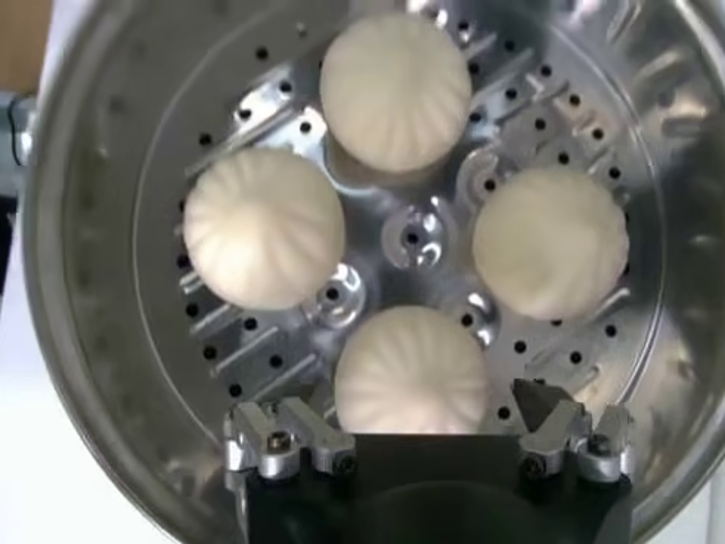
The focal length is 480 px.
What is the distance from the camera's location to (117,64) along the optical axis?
20.0 centimetres

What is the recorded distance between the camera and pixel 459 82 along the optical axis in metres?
0.226

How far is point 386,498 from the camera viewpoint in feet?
0.431

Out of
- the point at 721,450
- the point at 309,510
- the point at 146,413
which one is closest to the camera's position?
the point at 309,510

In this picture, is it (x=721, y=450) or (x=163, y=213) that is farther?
(x=163, y=213)

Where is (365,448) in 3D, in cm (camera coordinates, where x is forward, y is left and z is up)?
(15.7, -0.1, -5.7)

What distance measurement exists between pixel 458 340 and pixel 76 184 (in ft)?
0.558

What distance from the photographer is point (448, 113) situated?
0.736ft

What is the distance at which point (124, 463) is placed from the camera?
18.0 cm

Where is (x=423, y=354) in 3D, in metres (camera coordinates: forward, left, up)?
(0.208, -0.027, -0.035)

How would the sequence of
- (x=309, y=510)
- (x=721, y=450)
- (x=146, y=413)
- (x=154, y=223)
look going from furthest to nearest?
(x=154, y=223) > (x=146, y=413) > (x=721, y=450) > (x=309, y=510)

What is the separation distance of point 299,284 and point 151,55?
0.385 feet

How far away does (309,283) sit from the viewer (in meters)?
0.220

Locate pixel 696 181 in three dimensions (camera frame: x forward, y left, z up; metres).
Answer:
(0.216, -0.158, 0.043)

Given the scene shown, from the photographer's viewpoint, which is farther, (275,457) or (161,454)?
(161,454)

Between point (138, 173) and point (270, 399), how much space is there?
0.127 m

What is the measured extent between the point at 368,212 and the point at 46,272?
142mm

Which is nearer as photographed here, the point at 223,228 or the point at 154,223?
the point at 223,228

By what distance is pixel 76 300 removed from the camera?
0.641 feet

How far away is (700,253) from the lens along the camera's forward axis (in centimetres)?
21.5

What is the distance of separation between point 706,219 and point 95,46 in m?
0.268

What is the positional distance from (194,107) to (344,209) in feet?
0.301

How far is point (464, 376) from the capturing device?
20.8 cm
